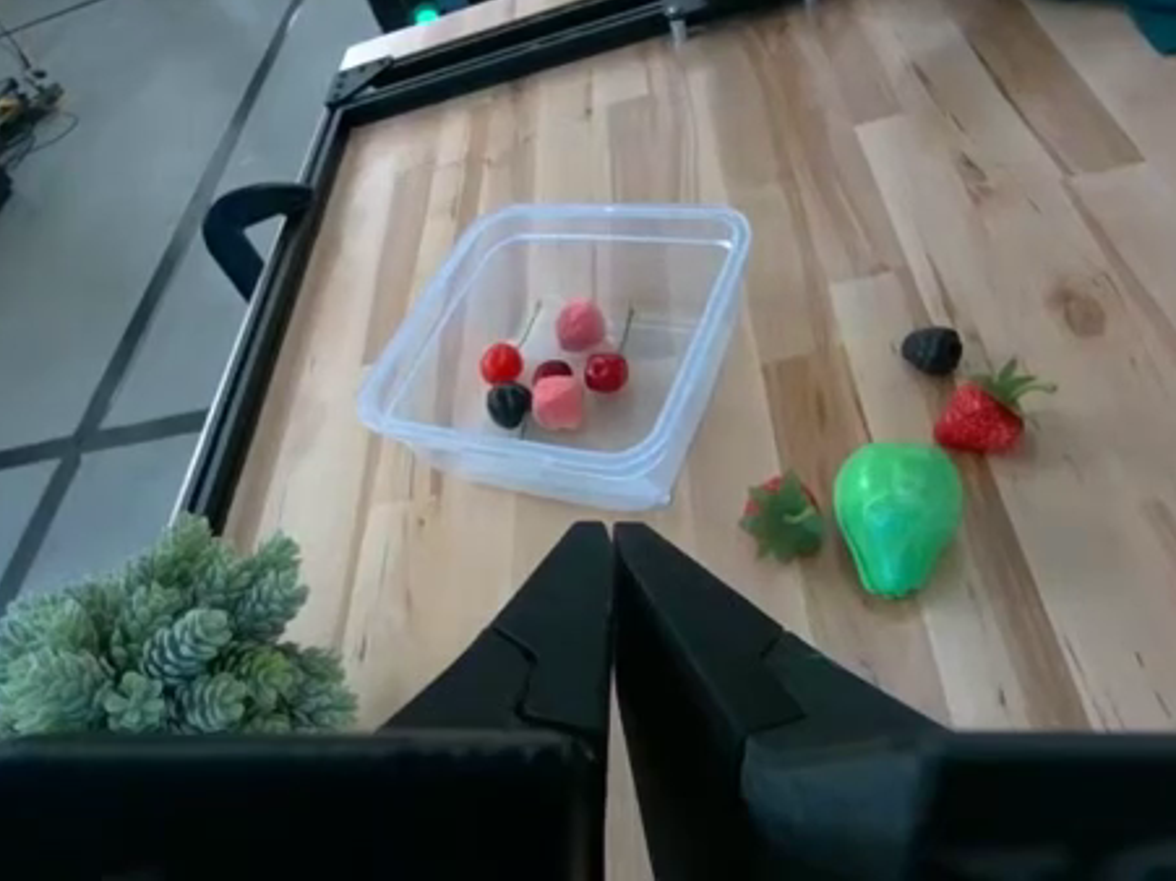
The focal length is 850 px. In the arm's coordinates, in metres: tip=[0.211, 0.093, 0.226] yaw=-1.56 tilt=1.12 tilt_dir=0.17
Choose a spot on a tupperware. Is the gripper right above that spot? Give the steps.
Tupperware: pixel (554, 358)
Where the gripper would land: below the image
Gap right in the image ≈ -0.088 m
Gap up in the image ≈ 0.309 m
Image right, in the arm's axes = (cos(yaw), sin(yaw)) = (cos(-1.56), sin(-1.56)) = (0.011, -1.000)
Image up, in the arm's axes = (-sin(yaw), cos(yaw)) = (1.000, 0.011)
Move = gap right · image right + gap up · image up = -0.088 · (0.011, -1.000) + 0.309 · (1.000, 0.011) = (0.308, 0.091) m
New position = tip + move = (0.211, 0.093) + (0.308, 0.091) = (0.519, 0.184) m
Length of the move = √(0.308² + 0.091²) = 0.321 m
Lined up (within 0.02 m)? 0.321 ≥ 0.02, so no
